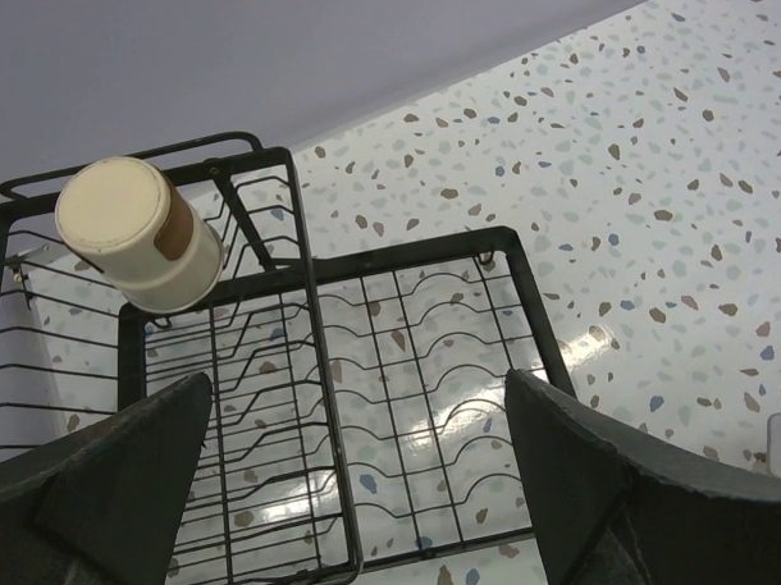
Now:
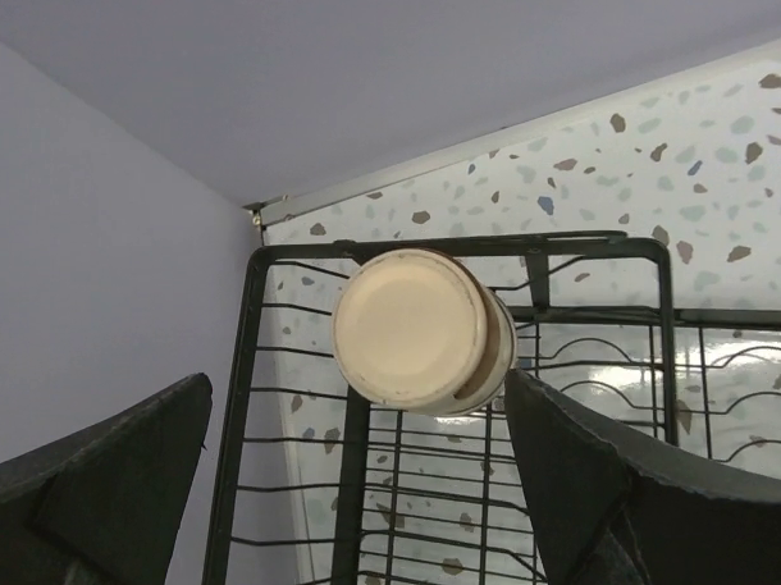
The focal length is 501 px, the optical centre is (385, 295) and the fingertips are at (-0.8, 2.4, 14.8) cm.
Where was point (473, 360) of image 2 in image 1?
[159, 213]
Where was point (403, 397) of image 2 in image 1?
[113, 243]
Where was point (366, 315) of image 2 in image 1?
[81, 201]
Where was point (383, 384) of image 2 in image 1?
[96, 238]
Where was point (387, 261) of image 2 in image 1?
[96, 166]
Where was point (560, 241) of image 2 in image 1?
[228, 158]
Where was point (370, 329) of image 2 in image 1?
[85, 207]
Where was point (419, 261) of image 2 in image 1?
[118, 162]
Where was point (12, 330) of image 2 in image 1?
out of view
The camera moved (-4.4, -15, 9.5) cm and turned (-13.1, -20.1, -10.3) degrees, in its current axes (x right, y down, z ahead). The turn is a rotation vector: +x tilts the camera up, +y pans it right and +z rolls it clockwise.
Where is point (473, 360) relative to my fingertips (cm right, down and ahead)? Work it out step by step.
Same point in image 1: (159, 213)
Lens distortion: small
Without the rotation = (159, 213) rotated by (13.1, 20.1, 10.3) degrees = (367, 77)
Parallax in y = 77 - 360 = -283 px
Pixels from centre = 77 - 295 = -218 px
Depth = (focal length * move down - pixels from centre * move ahead) / parallax = (501 * (-15) - (-218) * 9.5) / (-283) = (-7515 - (-2071)) / (-283) = -5444 / (-283) = 19.2 cm
Right of the camera = (x - centre x) * depth / focal length = (473 - 385) * 19.2 / 501 = 3.4 cm
Down from the camera = (y - centre y) * depth / focal length = (360 - 295) * 19.2 / 501 = 2.5 cm
From the fingertips = (right, down, depth) - fingertips = (3.4, 2.5, 19.2) - (-0.8, 2.4, 14.8) = (4.2, 0.1, 4.4) cm
Between the fingers? no
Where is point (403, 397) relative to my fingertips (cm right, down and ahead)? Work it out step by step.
Same point in image 1: (113, 243)
Lens distortion: small
Without the rotation = (113, 243) rotated by (13.1, 20.1, 10.3) degrees = (324, 104)
Parallax in y = 104 - 397 = -293 px
Pixels from centre = 104 - 295 = -191 px
Depth = (focal length * move down - pixels from centre * move ahead) / parallax = (501 * (-15) - (-191) * 9.5) / (-293) = (-7515 - (-1814.5)) / (-293) = -5700.5 / (-293) = 19.5 cm
Right of the camera = (x - centre x) * depth / focal length = (403 - 385) * 19.5 / 501 = 0.7 cm
Down from the camera = (y - centre y) * depth / focal length = (397 - 295) * 19.5 / 501 = 4.0 cm
From the fingertips = (right, down, depth) - fingertips = (0.7, 4.0, 19.5) - (-0.8, 2.4, 14.8) = (1.5, 1.6, 4.7) cm
Between the fingers? no
